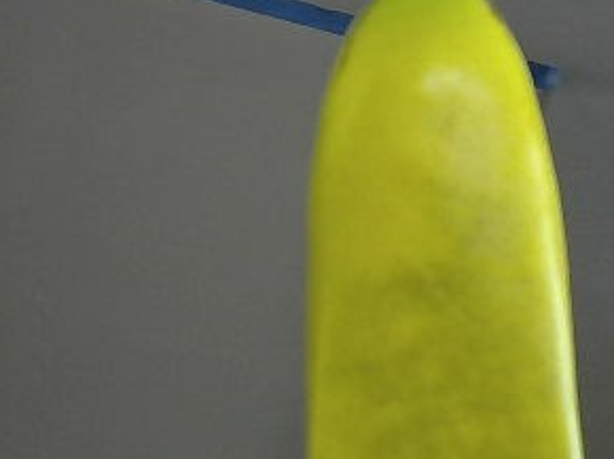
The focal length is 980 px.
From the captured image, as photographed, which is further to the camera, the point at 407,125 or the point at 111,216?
the point at 111,216

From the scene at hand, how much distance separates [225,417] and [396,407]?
34.1 cm

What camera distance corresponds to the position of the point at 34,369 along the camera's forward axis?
477 millimetres

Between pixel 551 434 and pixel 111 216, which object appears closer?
pixel 551 434

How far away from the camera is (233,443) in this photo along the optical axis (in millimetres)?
447

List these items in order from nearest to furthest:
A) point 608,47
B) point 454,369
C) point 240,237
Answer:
point 454,369 → point 608,47 → point 240,237

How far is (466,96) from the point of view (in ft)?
0.400

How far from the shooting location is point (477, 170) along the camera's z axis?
11.8cm

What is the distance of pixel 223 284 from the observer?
448 millimetres

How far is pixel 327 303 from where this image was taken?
12.4cm

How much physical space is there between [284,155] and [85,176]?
0.327 feet

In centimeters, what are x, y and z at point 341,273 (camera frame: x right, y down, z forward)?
(0.4, 0.6, 12.3)

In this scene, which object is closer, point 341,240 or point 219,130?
point 341,240

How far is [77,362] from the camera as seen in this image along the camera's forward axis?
470 millimetres

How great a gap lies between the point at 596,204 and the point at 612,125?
33 mm

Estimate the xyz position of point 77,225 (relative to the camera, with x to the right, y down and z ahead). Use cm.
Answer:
(-10.9, -0.2, 47.1)

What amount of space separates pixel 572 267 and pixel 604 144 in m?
0.052

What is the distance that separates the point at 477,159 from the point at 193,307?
0.345 m

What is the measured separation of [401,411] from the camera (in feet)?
0.380

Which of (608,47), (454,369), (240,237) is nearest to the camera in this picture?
(454,369)

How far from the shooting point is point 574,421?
0.395 feet

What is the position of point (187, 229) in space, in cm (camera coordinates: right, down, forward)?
(-5.5, 0.0, 45.4)

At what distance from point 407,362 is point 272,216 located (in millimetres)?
327
